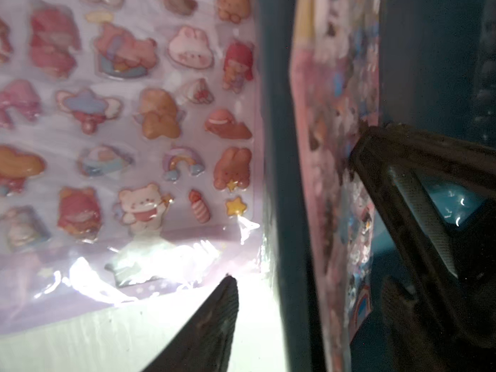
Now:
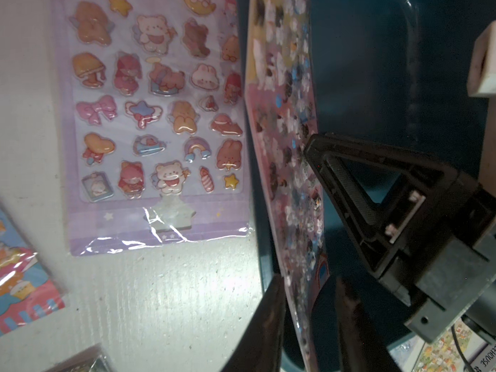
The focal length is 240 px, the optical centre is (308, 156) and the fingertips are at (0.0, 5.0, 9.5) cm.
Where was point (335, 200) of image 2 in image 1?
[405, 244]
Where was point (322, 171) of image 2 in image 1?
[383, 191]
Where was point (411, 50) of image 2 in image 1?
[490, 13]
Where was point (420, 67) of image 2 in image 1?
out of view
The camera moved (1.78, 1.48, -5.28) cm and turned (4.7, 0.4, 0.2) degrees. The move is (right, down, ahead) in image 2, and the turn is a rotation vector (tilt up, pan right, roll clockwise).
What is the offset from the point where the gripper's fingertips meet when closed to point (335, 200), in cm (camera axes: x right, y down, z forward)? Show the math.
Same point in image 1: (405, 244)
Lens distortion: small
Corrected for the turn = (405, 244) rotated by (-4.7, -0.4, -0.2) degrees = (407, 266)
Disparity in x = 407 − 335 = 72 px
Pixels from centre = 407 − 308 = 99 px
Depth = (focal length × move right − pixels from centre × move ahead) ÷ disparity = (240 × 1.78 − 99 × (-5.28)) ÷ 72 = (427.2 − (-522.72)) ÷ 72 = 949.92 ÷ 72 = 13.2 cm
Right of the camera ≈ 1.5 cm
Down from the camera ≈ 2.2 cm
From the fingertips = (right, down, depth) − fingertips = (1.5, 2.2, 13.2) − (0.0, 5.0, 9.5) = (1.5, -2.8, 3.7) cm
If I closed now, would that point be between the fingertips? no
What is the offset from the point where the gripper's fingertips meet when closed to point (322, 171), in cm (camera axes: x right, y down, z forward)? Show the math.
Same point in image 1: (383, 191)
Lens distortion: small
Corrected for the turn = (383, 191) rotated by (-4.7, -0.4, -0.2) degrees = (382, 211)
Disparity in x = 382 − 322 = 60 px
Pixels from centre = 382 − 308 = 74 px
Depth = (focal length × move right − pixels from centre × move ahead) ÷ disparity = (240 × 1.78 − 74 × (-5.28)) ÷ 60 = (427.2 − (-390.72)) ÷ 60 = 817.92 ÷ 60 = 13.6 cm
Right of the camera = (x − centre x) × depth ÷ focal length = (322 − 308) × 13.6 ÷ 240 = 0.8 cm
Down from the camera = (y − centre y) × depth ÷ focal length = (171 − 156) × 13.6 ÷ 240 = 0.8 cm
From the fingertips = (right, down, depth) − fingertips = (0.8, 0.8, 13.6) − (0.0, 5.0, 9.5) = (0.8, -4.2, 4.1) cm
If I closed now, would that point be between the fingertips? no
